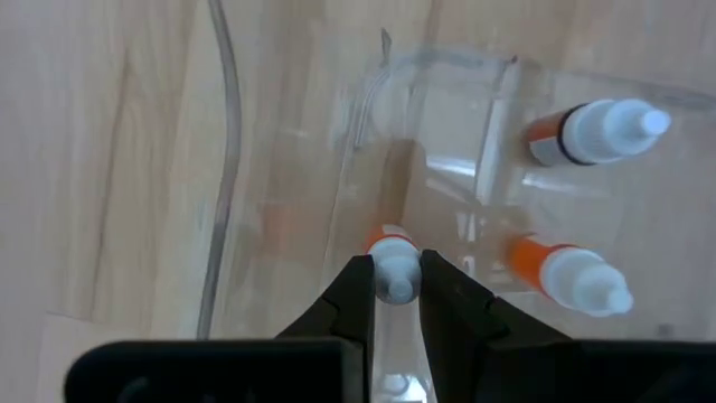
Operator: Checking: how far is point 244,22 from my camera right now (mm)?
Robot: 134 millimeters from the camera.
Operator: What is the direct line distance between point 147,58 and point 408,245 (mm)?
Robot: Straight line: 123 millimeters.
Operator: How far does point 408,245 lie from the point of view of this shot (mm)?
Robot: About 101 millimeters from the camera.
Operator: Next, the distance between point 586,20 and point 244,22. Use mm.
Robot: It's about 124 millimeters.
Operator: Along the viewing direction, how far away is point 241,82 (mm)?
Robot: Maybe 136 millimeters.
